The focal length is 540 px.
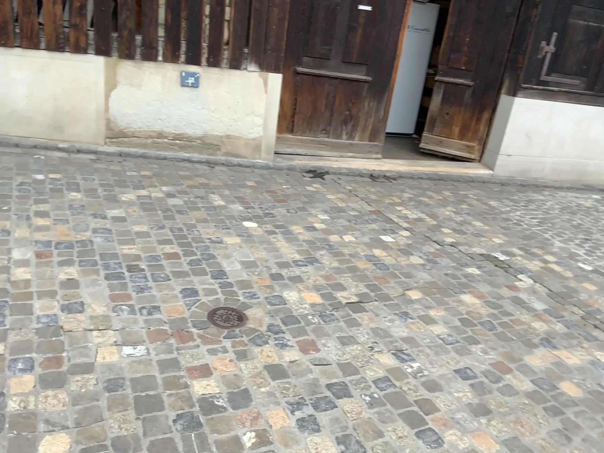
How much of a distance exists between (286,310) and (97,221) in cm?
137

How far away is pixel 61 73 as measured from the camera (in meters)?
4.24

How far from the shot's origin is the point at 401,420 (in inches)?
80.2

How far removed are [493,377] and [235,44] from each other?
340cm

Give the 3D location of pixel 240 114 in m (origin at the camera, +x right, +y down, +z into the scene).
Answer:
(-0.54, -0.99, 4.81)

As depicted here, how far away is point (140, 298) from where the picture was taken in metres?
2.56

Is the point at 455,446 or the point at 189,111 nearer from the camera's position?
the point at 455,446

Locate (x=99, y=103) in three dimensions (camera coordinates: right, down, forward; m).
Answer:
(-1.64, -0.99, 4.41)

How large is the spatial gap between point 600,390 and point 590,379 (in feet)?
0.22

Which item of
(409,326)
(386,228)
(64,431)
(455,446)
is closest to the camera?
(64,431)

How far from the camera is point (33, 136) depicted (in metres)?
4.34

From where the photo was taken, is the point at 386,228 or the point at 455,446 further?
the point at 386,228

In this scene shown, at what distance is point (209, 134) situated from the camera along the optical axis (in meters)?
4.79

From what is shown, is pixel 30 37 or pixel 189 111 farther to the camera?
pixel 189 111

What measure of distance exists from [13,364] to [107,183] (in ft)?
6.73

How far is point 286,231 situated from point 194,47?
6.24 ft

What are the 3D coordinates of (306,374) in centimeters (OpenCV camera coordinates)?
(2, 61, 222)

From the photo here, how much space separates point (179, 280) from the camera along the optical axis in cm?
278

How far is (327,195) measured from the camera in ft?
14.6

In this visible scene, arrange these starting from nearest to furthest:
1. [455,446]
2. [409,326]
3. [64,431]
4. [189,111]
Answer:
[64,431], [455,446], [409,326], [189,111]

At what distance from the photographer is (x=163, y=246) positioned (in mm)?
3099

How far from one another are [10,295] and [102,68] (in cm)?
250

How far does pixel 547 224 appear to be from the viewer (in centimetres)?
470
